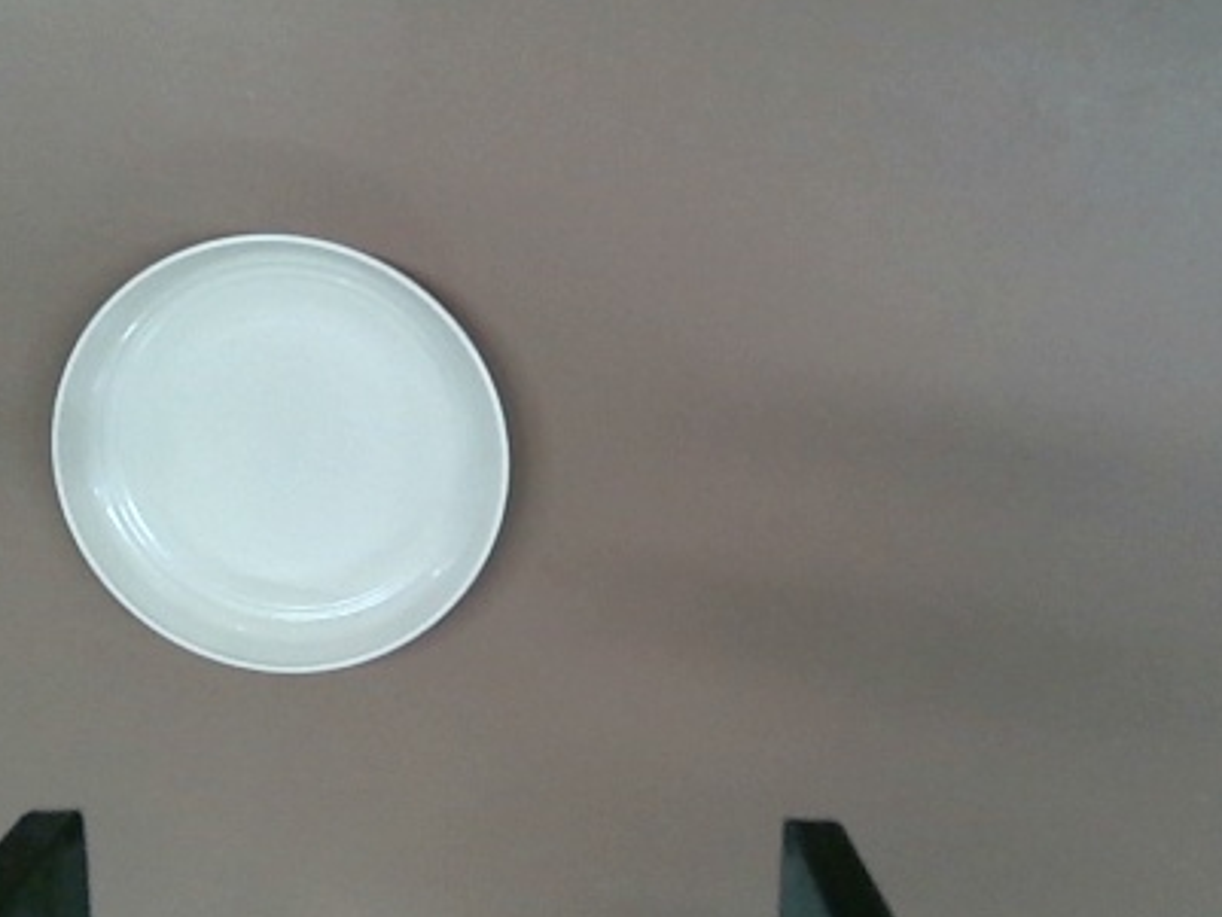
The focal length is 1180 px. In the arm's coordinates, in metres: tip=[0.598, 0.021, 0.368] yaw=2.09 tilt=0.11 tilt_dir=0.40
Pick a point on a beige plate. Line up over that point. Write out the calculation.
Beige plate: at (281, 452)
Going straight down, the gripper lands at: (500, 362)
Offset right in the picture ≈ -0.099 m
Offset up in the picture ≈ -0.040 m
Picture right, in the arm's axes = (cos(yaw), sin(yaw)) = (cos(2.09), sin(2.09)) = (-0.496, 0.868)
Picture up, in the arm's axes = (-sin(yaw), cos(yaw)) = (-0.868, -0.496)
Move = offset right × picture right + offset up × picture up = -0.099 × (-0.496, 0.868) + (-0.040) × (-0.868, -0.496) = (0.084, -0.066) m
Goal = tip + move = (0.598, 0.021) + (0.084, -0.066) = (0.682, -0.045) m
Distance to move = √(0.084² + (-0.066)²) = 0.107 m
Already lined up (within 0.02 m)? 0.107 ≥ 0.02, so no
